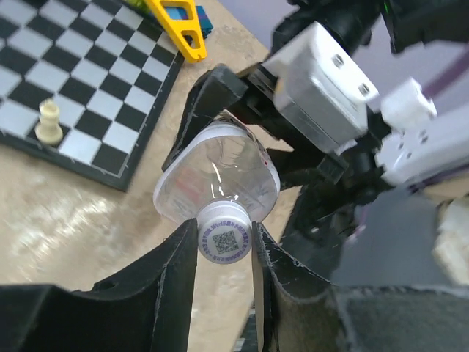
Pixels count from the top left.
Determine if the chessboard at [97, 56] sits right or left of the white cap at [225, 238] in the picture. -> left
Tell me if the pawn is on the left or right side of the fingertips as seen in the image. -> left
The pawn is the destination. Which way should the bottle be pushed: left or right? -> left
